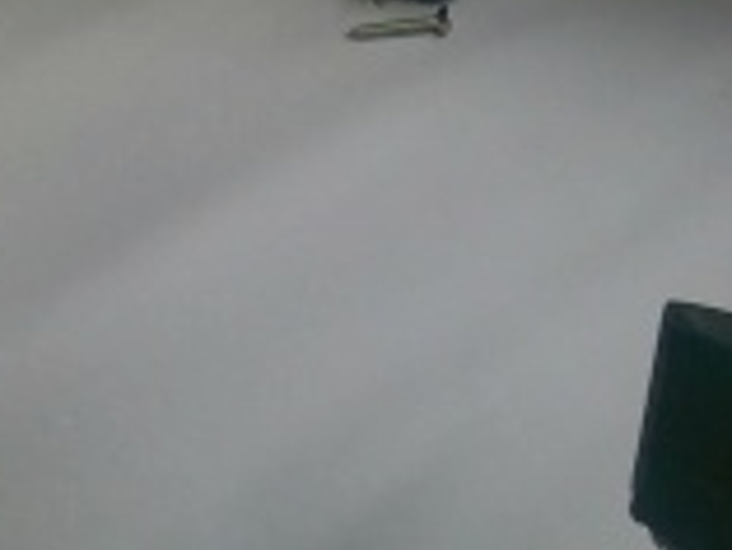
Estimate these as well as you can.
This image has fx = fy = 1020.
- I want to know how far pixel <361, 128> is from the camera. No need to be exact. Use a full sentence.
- The depth of pixel <361, 128> is 0.24 metres.
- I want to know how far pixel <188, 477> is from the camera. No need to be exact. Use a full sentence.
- The depth of pixel <188, 477> is 0.18 metres.
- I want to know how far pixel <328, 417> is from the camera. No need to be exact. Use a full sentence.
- The depth of pixel <328, 417> is 0.20 metres.
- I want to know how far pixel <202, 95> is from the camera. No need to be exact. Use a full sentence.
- The depth of pixel <202, 95> is 0.23 metres.
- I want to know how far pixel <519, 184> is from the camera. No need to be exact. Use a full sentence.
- The depth of pixel <519, 184> is 0.24 metres.
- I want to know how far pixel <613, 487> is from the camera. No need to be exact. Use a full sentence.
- The depth of pixel <613, 487> is 0.20 metres.
